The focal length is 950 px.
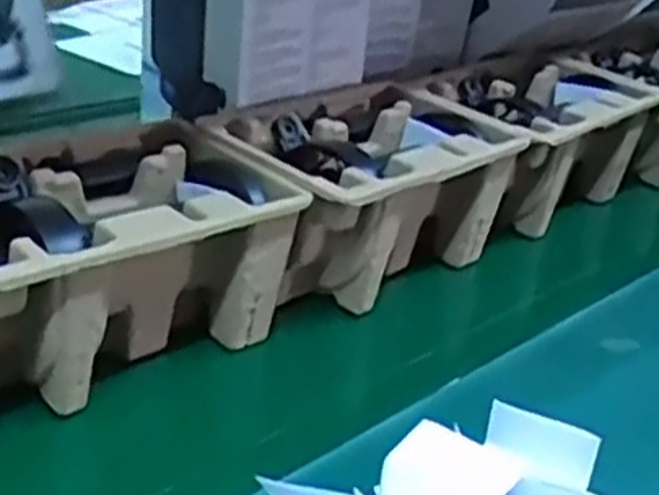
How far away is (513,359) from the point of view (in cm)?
67.8

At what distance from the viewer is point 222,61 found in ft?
2.29

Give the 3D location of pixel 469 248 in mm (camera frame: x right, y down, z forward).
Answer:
(110, 1, 761)

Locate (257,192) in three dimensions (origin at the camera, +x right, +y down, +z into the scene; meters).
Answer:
(-0.045, -0.034, 0.597)

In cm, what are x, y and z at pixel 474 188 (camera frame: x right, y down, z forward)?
(10.7, -4.4, 71.3)

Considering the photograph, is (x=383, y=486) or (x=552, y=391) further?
(x=552, y=391)

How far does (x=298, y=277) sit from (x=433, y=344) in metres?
0.13

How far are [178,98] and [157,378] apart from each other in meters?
0.25

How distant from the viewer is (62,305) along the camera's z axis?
0.49 m

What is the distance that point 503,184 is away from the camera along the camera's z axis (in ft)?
2.44

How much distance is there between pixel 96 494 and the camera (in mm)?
539

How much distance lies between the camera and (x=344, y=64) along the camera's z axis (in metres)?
0.78

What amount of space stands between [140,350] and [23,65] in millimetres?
259

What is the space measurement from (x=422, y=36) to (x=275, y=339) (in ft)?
1.25

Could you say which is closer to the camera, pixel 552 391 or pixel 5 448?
pixel 5 448

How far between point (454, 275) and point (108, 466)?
32.5cm

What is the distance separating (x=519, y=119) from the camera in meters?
0.78

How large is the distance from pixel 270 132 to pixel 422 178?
120 mm

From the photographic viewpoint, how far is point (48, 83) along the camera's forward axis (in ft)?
2.32

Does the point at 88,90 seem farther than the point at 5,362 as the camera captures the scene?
Yes

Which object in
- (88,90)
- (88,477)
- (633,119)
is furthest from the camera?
(88,90)

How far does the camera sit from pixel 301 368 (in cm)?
65.0

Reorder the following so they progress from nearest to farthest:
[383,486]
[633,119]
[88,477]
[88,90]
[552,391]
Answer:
[383,486] < [88,477] < [552,391] < [633,119] < [88,90]
